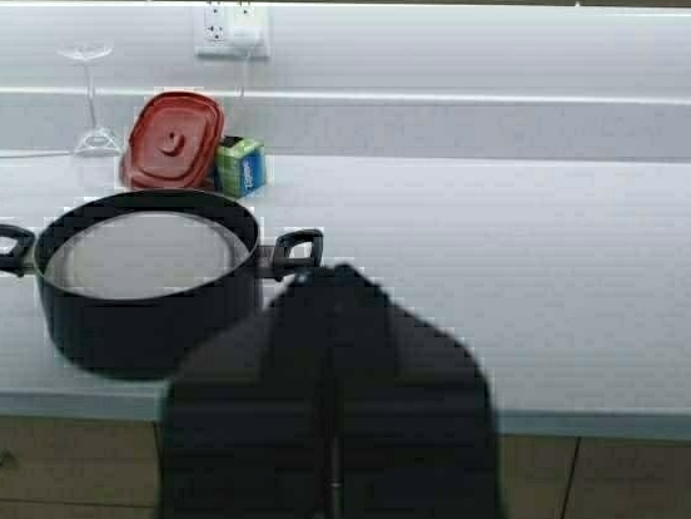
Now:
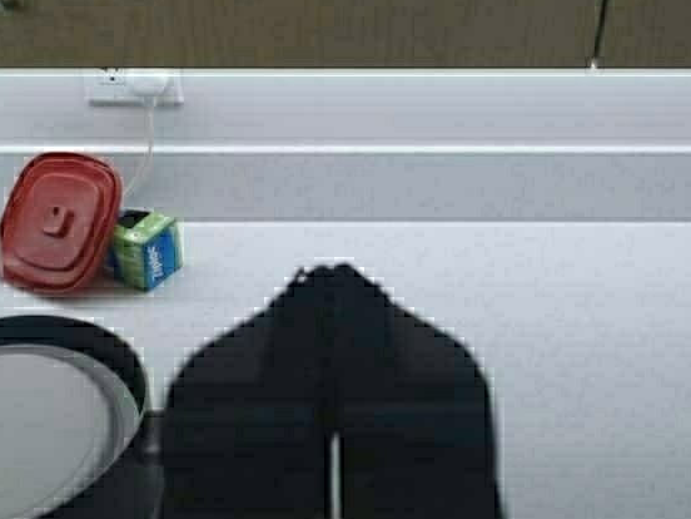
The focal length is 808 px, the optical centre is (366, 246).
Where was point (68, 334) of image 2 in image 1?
[196, 202]
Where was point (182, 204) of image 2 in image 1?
[266, 136]
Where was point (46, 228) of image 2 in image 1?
[164, 148]
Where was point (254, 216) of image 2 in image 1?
[321, 150]
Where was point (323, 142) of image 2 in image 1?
[378, 91]
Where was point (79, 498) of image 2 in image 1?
[219, 283]
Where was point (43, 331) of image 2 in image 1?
[178, 200]
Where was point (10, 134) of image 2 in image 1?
[134, 80]
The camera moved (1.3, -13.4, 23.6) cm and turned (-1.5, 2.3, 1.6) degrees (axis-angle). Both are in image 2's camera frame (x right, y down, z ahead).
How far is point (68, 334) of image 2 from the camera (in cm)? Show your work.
Match in image 1: (196, 202)
Lens distortion: small
Without the rotation = (196, 202) rotated by (1.5, -2.3, -1.6) degrees = (160, 186)
Parallax in y = 186 - 334 = -148 px
Pixels from centre = 186 - 246 = -60 px
Depth = (focal length * move down - pixels from centre * move ahead) / parallax = (808 * (-13.4) - (-60) * 23.6) / (-148) = (-10827.2 - (-1416)) / (-148) = -9411.2 / (-148) = 63.6 cm
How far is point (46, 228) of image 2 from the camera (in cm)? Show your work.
Match in image 1: (164, 148)
Lens distortion: small
Without the rotation = (164, 148) rotated by (1.5, -2.3, -1.6) degrees = (125, 131)
Parallax in y = 131 - 228 = -97 px
Pixels from centre = 131 - 246 = -115 px
Depth = (focal length * move down - pixels from centre * move ahead) / parallax = (808 * (-13.4) - (-115) * 23.6) / (-97) = (-10827.2 - (-2714)) / (-97) = -8113.2 / (-97) = 83.6 cm
